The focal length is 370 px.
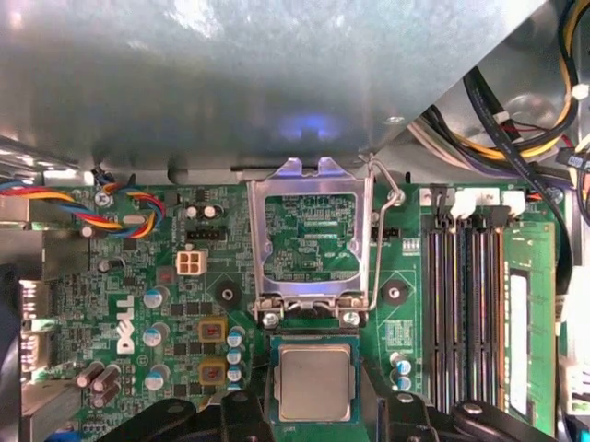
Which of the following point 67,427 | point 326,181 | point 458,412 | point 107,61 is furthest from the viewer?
point 67,427

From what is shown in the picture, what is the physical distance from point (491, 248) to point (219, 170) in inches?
5.10

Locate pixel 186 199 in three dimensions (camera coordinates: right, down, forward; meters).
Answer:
(-0.050, -0.012, 0.166)

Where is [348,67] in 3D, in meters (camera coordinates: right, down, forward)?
(0.010, -0.029, 0.067)

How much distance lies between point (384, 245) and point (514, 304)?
0.189ft

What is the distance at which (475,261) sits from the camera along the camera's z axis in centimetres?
16.2

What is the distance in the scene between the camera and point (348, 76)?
0.07 meters

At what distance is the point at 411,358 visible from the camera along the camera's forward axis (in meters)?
0.17

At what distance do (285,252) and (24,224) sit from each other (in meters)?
0.10

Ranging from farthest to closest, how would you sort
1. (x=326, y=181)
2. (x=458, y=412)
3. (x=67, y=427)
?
(x=67, y=427) > (x=326, y=181) > (x=458, y=412)

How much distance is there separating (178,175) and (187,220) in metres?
0.03

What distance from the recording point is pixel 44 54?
0.200 ft

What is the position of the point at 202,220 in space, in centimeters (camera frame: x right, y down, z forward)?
(-4.2, -0.2, 16.5)

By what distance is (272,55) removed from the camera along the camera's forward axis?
6.2cm

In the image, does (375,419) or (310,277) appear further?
(310,277)

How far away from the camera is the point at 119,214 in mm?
166

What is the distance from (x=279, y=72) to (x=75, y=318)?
15.5cm

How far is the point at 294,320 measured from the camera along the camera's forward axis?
0.17m

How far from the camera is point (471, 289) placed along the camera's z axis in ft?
0.54

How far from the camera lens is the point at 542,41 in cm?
18.1

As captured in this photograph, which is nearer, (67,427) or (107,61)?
(107,61)

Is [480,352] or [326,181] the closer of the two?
[326,181]

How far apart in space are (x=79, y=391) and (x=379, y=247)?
0.15 metres
